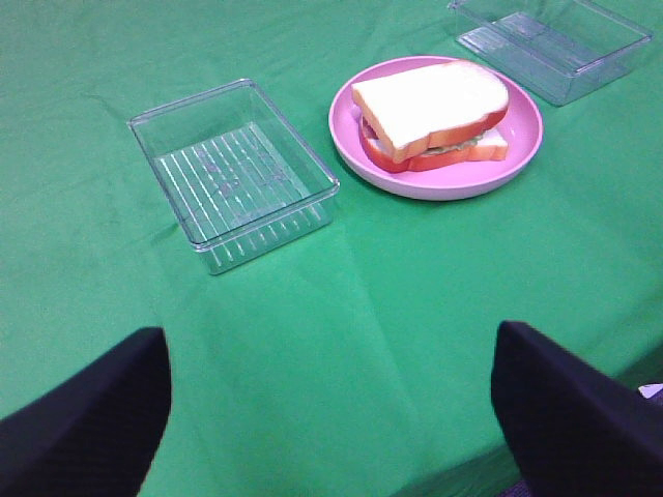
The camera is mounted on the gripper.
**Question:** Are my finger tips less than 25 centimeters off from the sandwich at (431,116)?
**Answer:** No

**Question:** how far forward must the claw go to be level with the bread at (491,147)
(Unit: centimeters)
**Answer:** 39.0 centimeters ahead.

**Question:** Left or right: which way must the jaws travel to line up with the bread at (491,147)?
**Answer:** Pretty sure it's right.

